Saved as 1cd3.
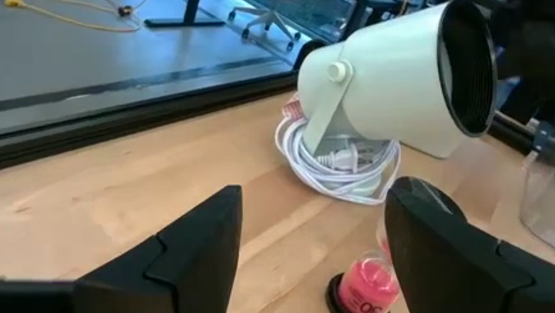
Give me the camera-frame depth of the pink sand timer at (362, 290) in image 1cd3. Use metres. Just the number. 0.27
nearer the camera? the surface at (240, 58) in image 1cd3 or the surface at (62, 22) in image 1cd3 surface at (62, 22) in image 1cd3
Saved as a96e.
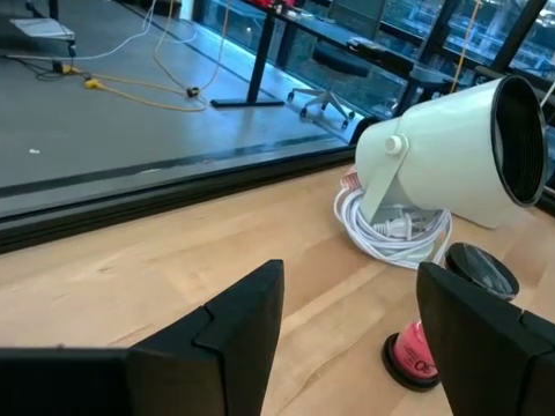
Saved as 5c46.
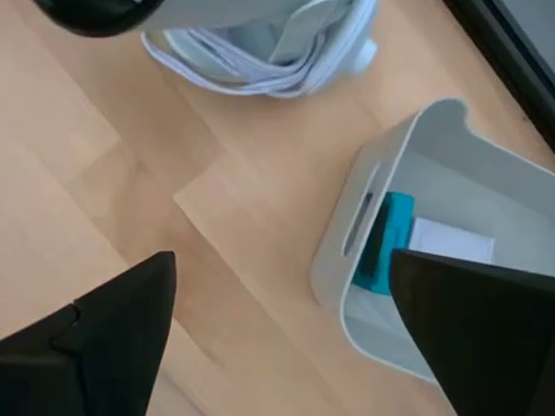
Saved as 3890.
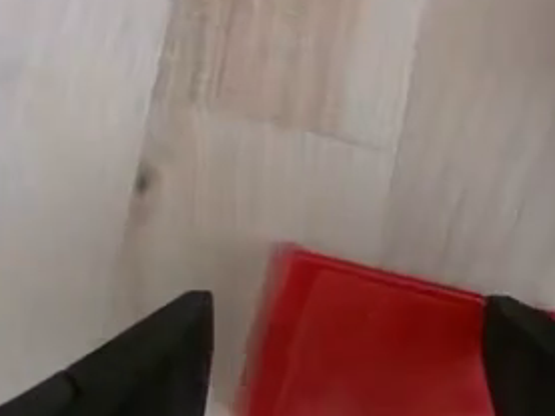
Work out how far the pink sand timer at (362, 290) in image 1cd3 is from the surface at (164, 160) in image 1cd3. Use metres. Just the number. 0.19
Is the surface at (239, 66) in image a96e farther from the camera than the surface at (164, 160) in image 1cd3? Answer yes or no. Yes.
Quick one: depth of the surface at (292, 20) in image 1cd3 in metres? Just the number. 3.67
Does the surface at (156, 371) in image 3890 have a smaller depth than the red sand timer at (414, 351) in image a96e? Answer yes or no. Yes.
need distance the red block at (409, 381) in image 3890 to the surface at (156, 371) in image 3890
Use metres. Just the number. 0.05
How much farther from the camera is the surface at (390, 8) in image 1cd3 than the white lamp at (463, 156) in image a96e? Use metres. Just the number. 1.83
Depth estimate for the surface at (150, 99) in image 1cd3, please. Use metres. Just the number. 0.38
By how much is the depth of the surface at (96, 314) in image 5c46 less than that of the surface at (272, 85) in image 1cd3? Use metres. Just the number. 0.45
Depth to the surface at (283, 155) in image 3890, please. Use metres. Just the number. 0.12
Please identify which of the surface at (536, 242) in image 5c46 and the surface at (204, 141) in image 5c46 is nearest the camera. surface at (204, 141) in image 5c46
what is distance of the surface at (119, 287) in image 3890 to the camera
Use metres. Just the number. 0.12
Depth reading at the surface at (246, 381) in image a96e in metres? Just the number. 0.07
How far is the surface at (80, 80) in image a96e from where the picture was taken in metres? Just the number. 2.63
